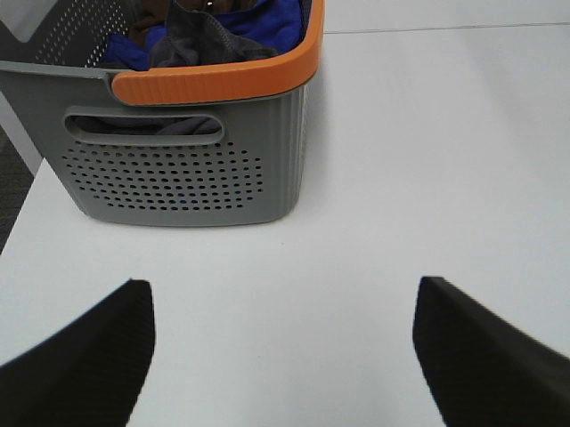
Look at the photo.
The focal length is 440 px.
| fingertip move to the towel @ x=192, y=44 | left 9 cm / up 6 cm / forward 40 cm |
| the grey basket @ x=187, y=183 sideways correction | left 8 cm |
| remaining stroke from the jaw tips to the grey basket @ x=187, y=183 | 26 cm |
